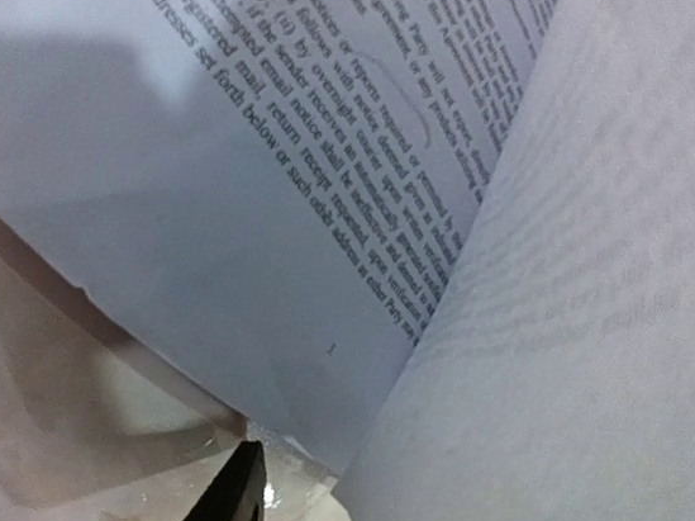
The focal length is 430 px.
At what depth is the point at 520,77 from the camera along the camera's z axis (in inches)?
4.22

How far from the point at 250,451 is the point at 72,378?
0.041m

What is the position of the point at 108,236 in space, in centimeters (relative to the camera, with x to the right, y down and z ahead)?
(-4.2, -0.4, 6.8)

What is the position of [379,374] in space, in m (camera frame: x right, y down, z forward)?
(0.009, 0.031, 0.114)

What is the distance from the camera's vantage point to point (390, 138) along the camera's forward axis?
0.303 feet

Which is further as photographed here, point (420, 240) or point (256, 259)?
point (420, 240)

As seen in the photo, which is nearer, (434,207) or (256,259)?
(256,259)

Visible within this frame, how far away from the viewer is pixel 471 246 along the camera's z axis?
0.114 meters

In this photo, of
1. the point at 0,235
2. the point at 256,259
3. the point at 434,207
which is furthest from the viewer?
the point at 434,207

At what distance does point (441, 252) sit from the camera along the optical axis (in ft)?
0.367

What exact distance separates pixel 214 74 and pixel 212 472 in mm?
93

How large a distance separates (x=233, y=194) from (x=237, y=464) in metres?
0.055

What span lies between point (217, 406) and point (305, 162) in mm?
58

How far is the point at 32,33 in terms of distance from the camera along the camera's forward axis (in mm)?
50

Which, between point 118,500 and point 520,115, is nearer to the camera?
point 118,500

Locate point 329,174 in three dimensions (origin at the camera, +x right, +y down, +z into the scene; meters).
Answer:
(-0.004, -0.018, 0.086)

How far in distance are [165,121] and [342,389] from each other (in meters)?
0.077

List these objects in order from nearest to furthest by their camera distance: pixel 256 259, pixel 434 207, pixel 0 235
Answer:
pixel 0 235 < pixel 256 259 < pixel 434 207

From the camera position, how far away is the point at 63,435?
0.075m

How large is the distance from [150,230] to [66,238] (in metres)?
0.016

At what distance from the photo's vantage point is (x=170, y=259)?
0.076 m

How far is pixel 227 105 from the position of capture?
2.81 inches

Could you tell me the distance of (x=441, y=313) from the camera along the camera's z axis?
0.379ft
